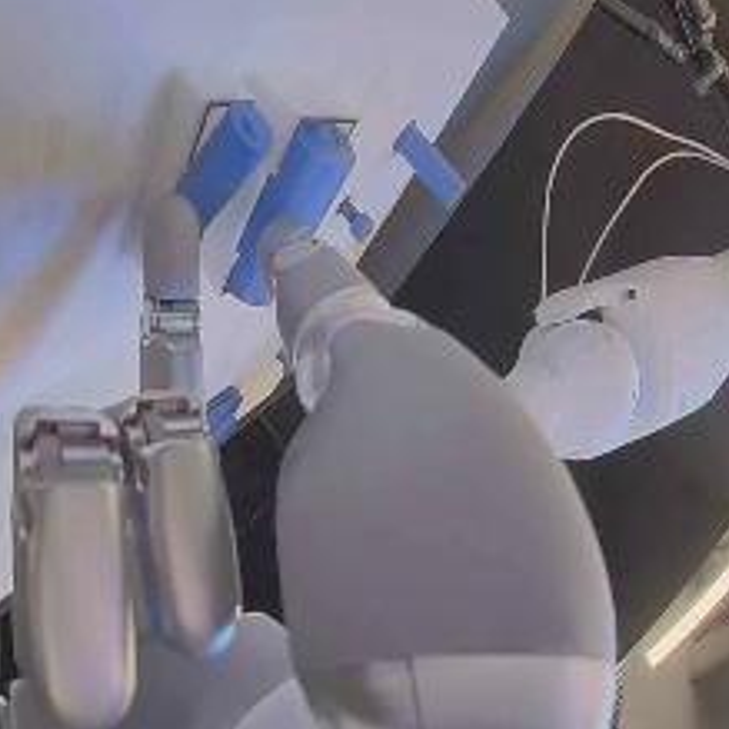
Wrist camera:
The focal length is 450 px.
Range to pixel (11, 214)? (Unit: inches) 3.2
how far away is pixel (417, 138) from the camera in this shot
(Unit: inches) 9.3
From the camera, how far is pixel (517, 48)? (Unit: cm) 36.2
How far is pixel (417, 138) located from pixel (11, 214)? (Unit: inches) 8.0
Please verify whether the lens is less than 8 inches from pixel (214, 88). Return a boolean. True
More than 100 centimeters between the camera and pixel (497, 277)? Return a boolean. False
